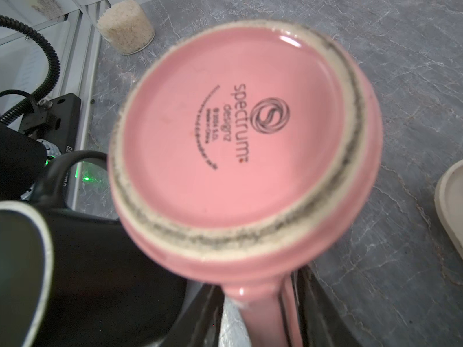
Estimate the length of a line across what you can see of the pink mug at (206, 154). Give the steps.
Actual size ≈ 7.2 cm
Opposite edges: (119, 116), (353, 219)
Apparent size = √((353 − 119)² + (219 − 116)²) = 256 px
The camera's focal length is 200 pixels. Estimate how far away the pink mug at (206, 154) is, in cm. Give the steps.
Distance from the camera = focal length × actual size / apparent size = 200 × 7.2 / 256 = 5.6 cm
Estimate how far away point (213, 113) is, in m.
0.062
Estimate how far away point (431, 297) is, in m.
0.124
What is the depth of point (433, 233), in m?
0.137
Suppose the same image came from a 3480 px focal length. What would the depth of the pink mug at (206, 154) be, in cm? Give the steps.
Distance from the camera = focal length × actual size / apparent size = 3480 × 7.2 / 256 = 97.9 cm
